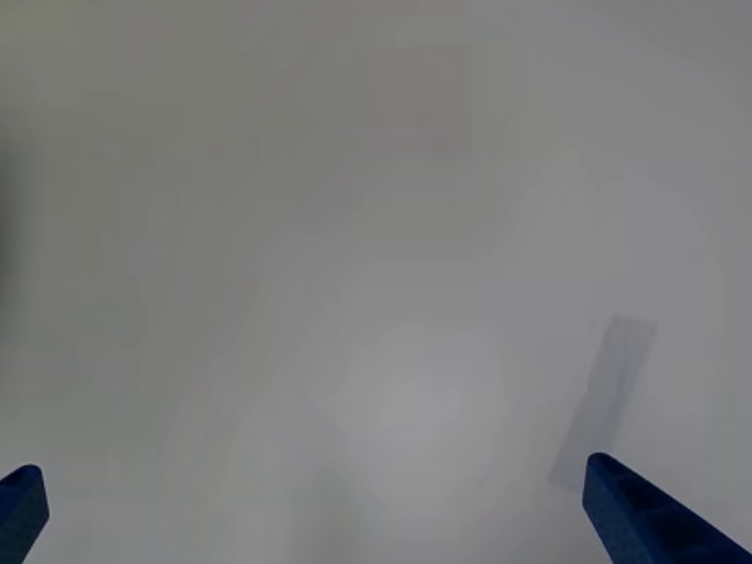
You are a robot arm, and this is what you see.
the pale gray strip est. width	0.018 m
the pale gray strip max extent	0.083 m
